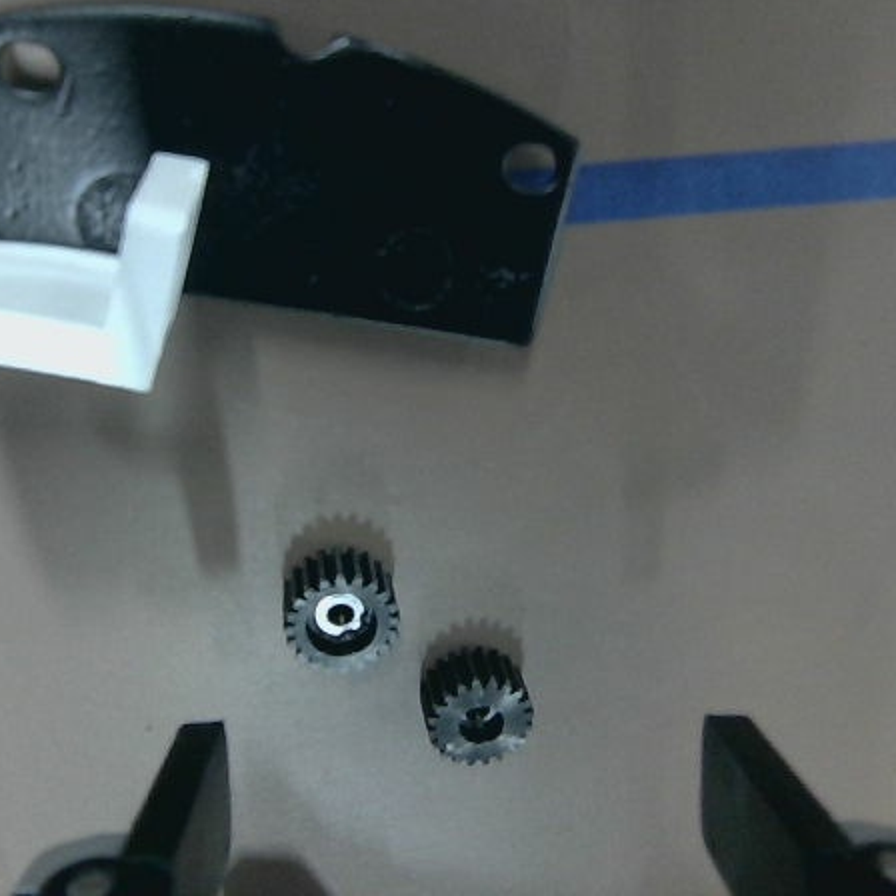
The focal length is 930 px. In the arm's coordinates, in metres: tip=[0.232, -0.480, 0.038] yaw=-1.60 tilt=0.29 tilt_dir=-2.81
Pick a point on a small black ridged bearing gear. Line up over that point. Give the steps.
Small black ridged bearing gear: pixel (337, 601)
Spot straight below the gripper: (426, 615)
Error right in the picture ≈ -0.019 m
Error up in the picture ≈ 0.010 m
Picture right, in the arm's axes = (cos(yaw), sin(yaw)) = (cos(-1.60), sin(-1.60)) = (-0.029, -1.000)
Picture up, in the arm's axes = (-sin(yaw), cos(yaw)) = (1.000, -0.029)
Move = error right * picture right + error up * picture up = -0.019 * (-0.029, -1.000) + 0.010 * (1.000, -0.029) = (0.011, 0.019) m
Goal = tip + move = (0.232, -0.480) + (0.011, 0.019) = (0.243, -0.461) m
Distance to move = sqrt(0.011^2 + 0.019^2) = 0.022 m
Lined up to begin with (within 0.02 m)? 0.022 >= 0.02, so no
